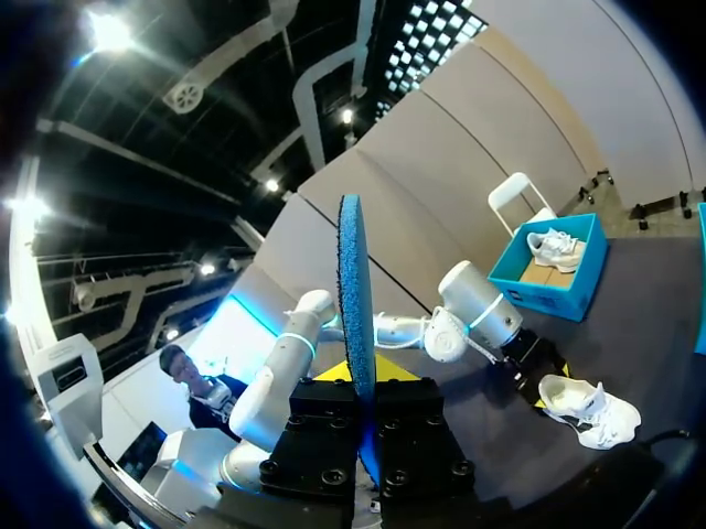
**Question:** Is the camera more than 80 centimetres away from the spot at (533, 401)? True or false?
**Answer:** False

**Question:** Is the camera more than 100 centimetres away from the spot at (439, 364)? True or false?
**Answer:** False

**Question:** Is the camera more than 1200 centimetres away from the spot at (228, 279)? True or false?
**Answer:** False

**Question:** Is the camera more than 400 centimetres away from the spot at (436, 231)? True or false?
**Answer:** False

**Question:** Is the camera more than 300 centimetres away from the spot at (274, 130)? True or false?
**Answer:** True

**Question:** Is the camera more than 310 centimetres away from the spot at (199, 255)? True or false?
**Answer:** True

